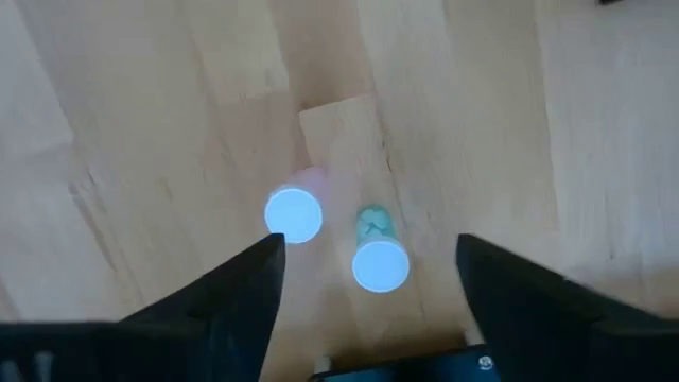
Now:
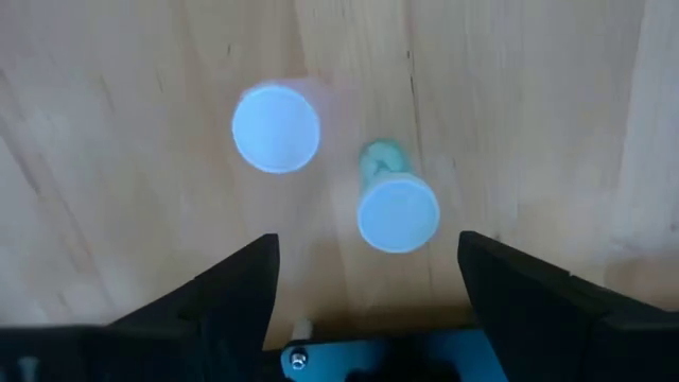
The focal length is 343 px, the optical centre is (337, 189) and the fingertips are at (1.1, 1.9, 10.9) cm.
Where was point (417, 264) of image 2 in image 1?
[410, 301]
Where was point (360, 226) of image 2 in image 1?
[354, 274]
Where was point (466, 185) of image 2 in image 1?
[439, 233]
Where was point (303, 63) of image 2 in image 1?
[307, 156]
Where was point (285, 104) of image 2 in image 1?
[298, 200]
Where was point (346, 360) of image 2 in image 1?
out of view
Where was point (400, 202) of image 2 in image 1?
[381, 255]
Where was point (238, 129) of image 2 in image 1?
[268, 218]
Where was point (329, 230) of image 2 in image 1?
[335, 279]
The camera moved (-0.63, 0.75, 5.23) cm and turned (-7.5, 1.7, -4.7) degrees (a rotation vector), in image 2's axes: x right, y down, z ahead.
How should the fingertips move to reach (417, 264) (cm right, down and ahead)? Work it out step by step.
Match in image 1: (410, 301)
Lens distortion: small
Corrected for the turn = (410, 301) rotated by (7.5, -1.7, 4.7) degrees = (390, 258)
Disparity in x = 390 - 417 = -27 px
Pixels from centre = 390 - 337 = 53 px
Depth = (focal length * move right - pixels from centre * move ahead) / disparity = (343 * (-0.63) - 53 * 5.23) / (-27) = (-216.09 - 277.19) / (-27) = -493.28 / (-27) = 18.3 cm
Right of the camera = (x - centre x) * depth / focal length = (417 - 337) * 18.3 / 343 = 4.3 cm
Down from the camera = (y - centre y) * depth / focal length = (264 - 189) * 18.3 / 343 = 4.0 cm
Offset = (right, down, depth) - fingertips = (4.3, 4.0, 18.3) - (1.1, 1.9, 10.9) = (3.2, 2.1, 7.4) cm
Would closing now pinch that exact spot? no
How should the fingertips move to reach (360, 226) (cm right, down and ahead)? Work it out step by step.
Match in image 1: (354, 274)
Lens distortion: small
Corrected for the turn = (354, 274) rotated by (7.5, -1.7, 4.7) degrees = (338, 228)
Disparity in x = 338 - 360 = -22 px
Pixels from centre = 338 - 337 = 1 px
Depth = (focal length * move right - pixels from centre * move ahead) / disparity = (343 * (-0.63) - 1 * 5.23) / (-22) = (-216.09 - 5.23) / (-22) = -221.32 / (-22) = 10.1 cm
Right of the camera = (x - centre x) * depth / focal length = (360 - 337) * 10.1 / 343 = 0.7 cm
Down from the camera = (y - centre y) * depth / focal length = (226 - 189) * 10.1 / 343 = 1.1 cm
Offset = (right, down, depth) - fingertips = (0.7, 1.1, 10.1) - (1.1, 1.9, 10.9) = (-0.4, -0.8, -0.8) cm
Would closing now pinch that exact spot? maybe
